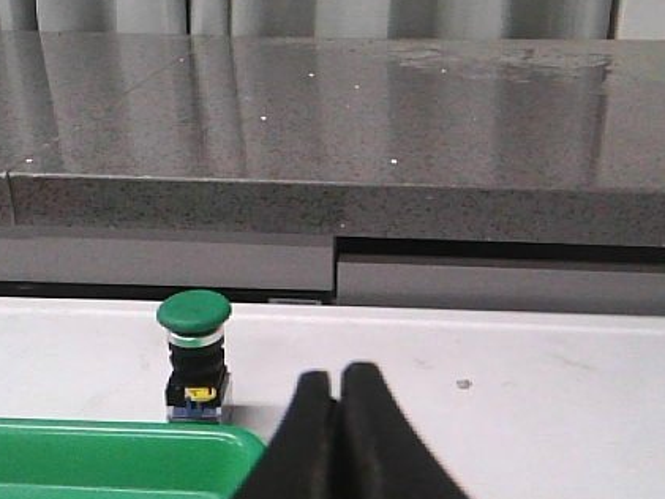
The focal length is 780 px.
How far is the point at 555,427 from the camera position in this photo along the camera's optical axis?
442mm

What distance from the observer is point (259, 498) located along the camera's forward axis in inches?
3.15

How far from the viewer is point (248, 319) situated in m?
0.548

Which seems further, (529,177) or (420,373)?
(529,177)

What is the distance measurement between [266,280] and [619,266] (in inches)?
10.00

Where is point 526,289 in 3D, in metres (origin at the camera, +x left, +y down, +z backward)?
(-0.139, 0.029, -0.559)

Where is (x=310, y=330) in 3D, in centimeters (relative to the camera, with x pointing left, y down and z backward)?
(1.5, 5.6, -53.5)

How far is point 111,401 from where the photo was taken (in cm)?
46.2

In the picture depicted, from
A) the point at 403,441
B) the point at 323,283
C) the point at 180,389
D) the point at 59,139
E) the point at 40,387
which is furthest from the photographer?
the point at 59,139

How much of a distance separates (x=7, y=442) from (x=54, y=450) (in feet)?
0.080

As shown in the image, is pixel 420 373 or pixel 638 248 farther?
pixel 638 248

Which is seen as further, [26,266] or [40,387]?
[26,266]

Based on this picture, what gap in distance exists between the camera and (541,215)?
517mm

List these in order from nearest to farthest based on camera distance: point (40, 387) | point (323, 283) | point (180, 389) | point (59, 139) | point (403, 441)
point (403, 441) < point (180, 389) < point (40, 387) < point (323, 283) < point (59, 139)

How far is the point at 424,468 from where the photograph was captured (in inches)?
3.35

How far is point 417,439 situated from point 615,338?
47.2 cm

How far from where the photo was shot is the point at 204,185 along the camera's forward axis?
527 mm

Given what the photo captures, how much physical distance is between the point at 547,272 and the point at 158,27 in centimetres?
76.1

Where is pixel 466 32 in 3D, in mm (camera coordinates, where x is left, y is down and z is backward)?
(-194, -314, -1113)

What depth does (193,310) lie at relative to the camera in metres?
0.404

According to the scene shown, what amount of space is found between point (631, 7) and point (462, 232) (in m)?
0.697

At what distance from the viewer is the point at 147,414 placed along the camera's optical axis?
45.1 cm

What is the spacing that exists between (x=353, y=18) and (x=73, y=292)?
67.5 centimetres
